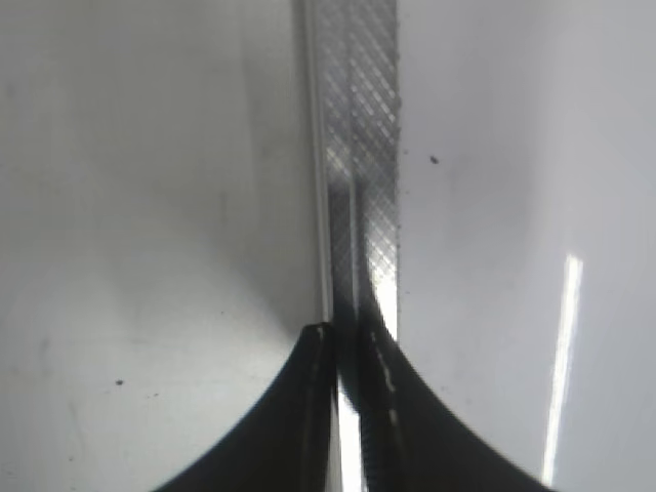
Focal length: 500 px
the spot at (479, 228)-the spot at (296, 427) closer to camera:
the spot at (296, 427)
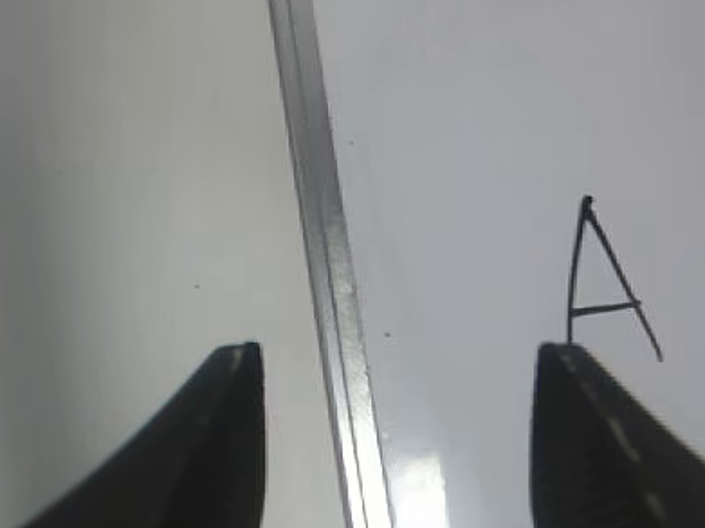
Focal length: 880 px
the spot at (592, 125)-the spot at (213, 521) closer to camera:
the spot at (213, 521)
